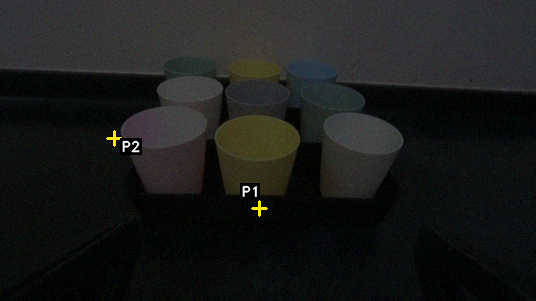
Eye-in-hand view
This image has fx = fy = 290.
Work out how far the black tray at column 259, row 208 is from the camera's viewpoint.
Relative to the camera, the black tray at column 259, row 208 sits at a depth of 0.264 m.
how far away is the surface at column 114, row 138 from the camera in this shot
The distance from the camera to the surface at column 114, row 138 is 0.394 m.
